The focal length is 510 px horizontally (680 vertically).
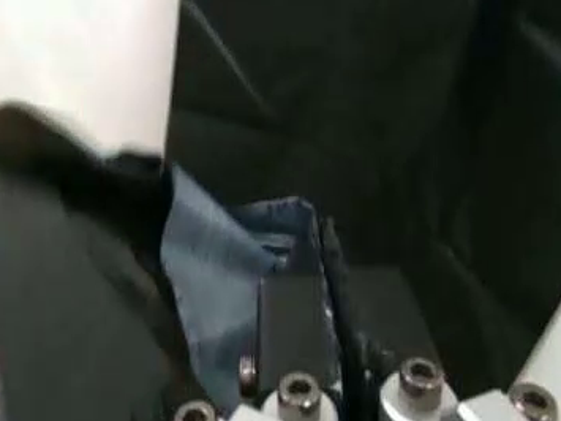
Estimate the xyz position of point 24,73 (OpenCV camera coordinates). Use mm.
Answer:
(-249, -99, 497)

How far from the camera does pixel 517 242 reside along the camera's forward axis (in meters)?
0.29

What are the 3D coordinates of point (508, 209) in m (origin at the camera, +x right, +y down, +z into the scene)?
(0.128, 0.000, 0.293)

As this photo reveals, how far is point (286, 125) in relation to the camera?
0.35 m

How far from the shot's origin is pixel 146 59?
43.0 cm

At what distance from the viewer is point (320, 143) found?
0.34m

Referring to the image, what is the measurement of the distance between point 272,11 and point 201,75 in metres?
0.06

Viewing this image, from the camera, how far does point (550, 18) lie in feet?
0.86

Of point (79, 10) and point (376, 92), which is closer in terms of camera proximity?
point (376, 92)

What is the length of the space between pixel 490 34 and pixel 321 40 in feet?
0.32

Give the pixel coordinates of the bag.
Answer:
(70,325)

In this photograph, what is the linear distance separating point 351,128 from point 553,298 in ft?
0.46

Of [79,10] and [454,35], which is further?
[79,10]

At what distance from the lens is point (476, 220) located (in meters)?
0.31

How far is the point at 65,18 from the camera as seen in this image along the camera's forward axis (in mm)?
456

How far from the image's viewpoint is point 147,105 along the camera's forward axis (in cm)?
44.3

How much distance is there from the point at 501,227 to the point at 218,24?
0.20 meters
